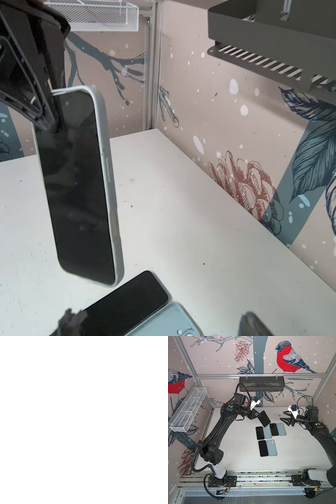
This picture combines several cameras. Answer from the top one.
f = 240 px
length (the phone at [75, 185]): 148 mm.
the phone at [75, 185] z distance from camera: 191 mm.
